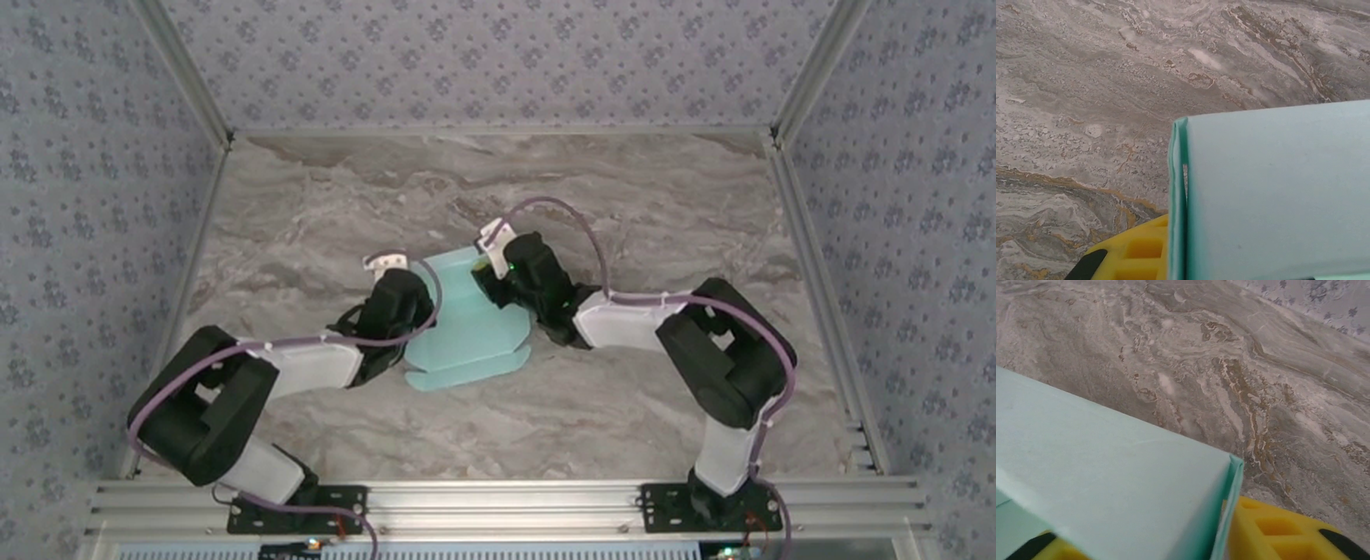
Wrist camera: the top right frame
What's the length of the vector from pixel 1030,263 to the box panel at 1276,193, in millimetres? 125 mm
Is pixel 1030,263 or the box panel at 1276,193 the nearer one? the box panel at 1276,193
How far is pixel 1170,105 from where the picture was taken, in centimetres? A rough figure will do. 17 cm
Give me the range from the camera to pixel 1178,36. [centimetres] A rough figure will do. 21 cm
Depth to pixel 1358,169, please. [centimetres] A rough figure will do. 7 cm
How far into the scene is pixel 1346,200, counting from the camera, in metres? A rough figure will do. 0.06 m
